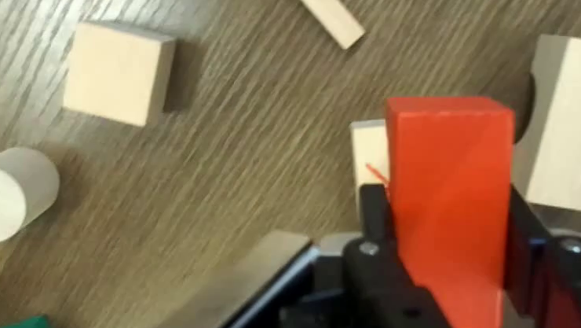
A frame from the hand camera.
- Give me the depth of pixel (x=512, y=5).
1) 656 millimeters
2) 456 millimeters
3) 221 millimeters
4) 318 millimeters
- 3
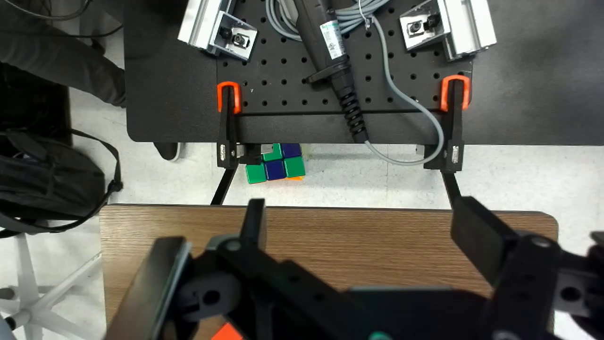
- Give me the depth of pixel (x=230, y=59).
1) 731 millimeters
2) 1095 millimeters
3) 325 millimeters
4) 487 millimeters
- 4
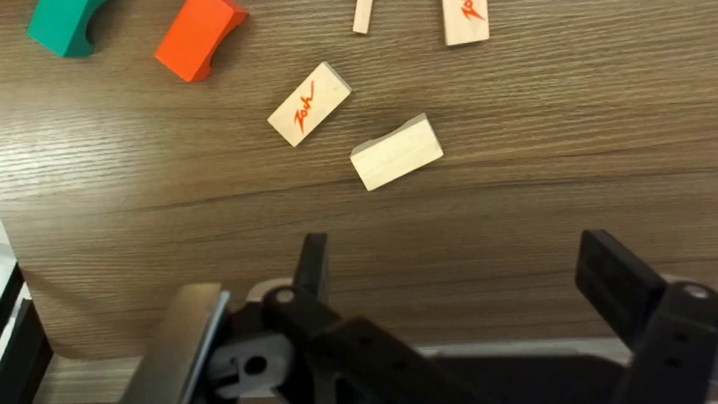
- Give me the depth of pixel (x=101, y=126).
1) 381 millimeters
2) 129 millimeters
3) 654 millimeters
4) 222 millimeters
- 1
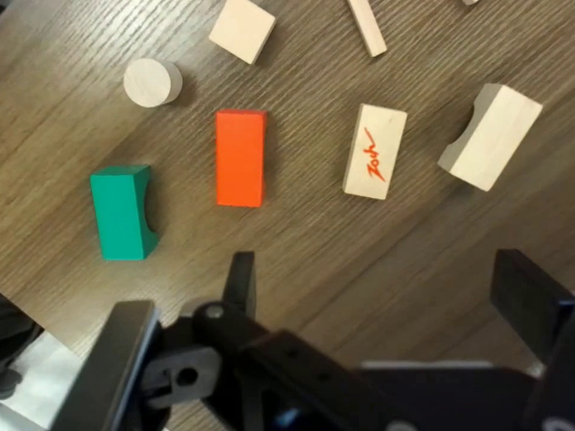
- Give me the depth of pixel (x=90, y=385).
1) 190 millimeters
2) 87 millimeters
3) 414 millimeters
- 2
